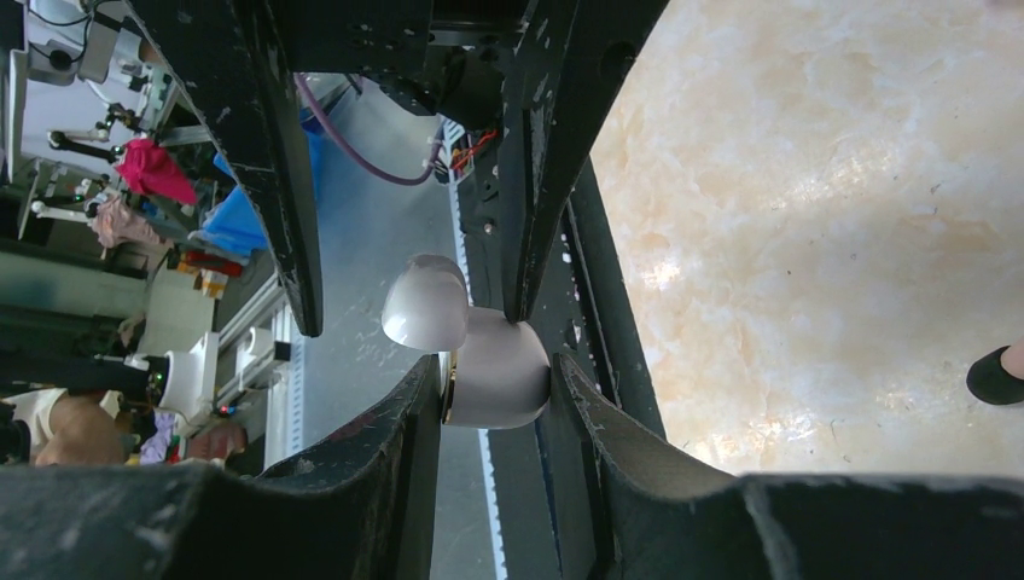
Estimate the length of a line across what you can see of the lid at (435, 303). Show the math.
True span ≈ 2.1 cm
Edges: (386, 297), (469, 308)
Apparent span = √((469 - 386)² + (308 - 297)²) = 84 px
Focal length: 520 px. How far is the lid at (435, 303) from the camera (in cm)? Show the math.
Distance = focal length · true span / apparent span = 520 · 2.1 / 84 = 13.0 cm
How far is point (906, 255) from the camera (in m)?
0.254
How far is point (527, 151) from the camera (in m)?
0.134
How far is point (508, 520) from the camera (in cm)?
39.6
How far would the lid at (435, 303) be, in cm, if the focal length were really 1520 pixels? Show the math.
Distance = focal length · true span / apparent span = 1520 · 2.1 / 84 = 38.0 cm
